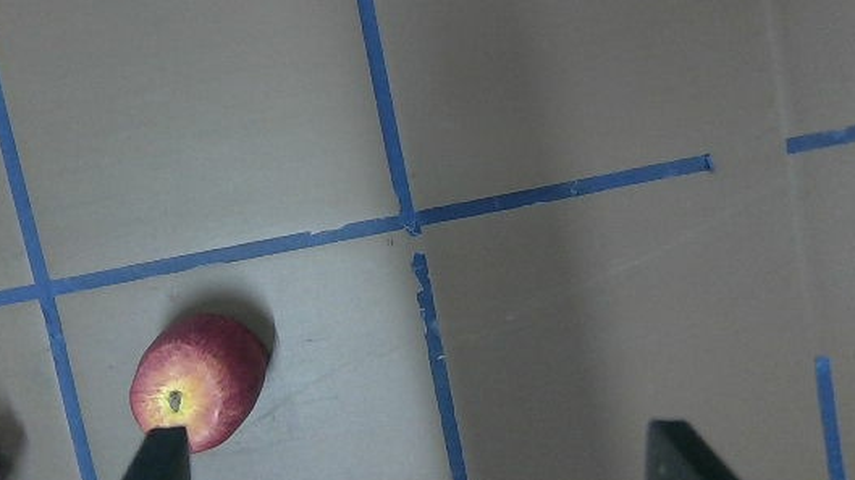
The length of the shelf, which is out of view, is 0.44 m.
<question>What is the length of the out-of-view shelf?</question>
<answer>The shelf is 0.44 m long.</answer>
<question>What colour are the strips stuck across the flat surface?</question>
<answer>The strips are blue.</answer>
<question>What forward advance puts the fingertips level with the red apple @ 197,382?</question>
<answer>9.8 inches</answer>
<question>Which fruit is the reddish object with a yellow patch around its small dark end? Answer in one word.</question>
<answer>Apple</answer>
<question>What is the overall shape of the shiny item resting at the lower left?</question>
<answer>It is roughly round.</answer>
